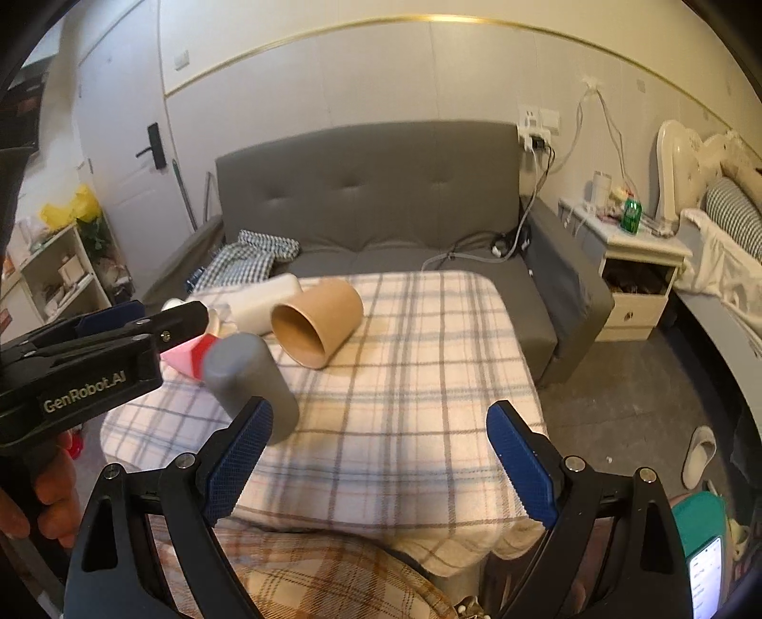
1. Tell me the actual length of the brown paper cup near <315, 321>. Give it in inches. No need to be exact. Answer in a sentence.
The object referred to as the brown paper cup near <315, 321> is roughly 5 in long.
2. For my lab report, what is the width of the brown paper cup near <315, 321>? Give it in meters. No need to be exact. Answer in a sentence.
A grasp on the brown paper cup near <315, 321> requires a jaw opening of about 0.07 m.
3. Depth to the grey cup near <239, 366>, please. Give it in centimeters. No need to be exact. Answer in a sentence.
In camera coordinates, the grey cup near <239, 366> has a depth of 22 cm.
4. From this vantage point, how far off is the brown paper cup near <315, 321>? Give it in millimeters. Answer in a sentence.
Seen from the camera, the brown paper cup near <315, 321> lies at a depth of 298 mm.
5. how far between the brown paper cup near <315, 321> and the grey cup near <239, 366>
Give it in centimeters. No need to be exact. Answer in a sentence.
The distance from the brown paper cup near <315, 321> to the grey cup near <239, 366> is 10 cm.
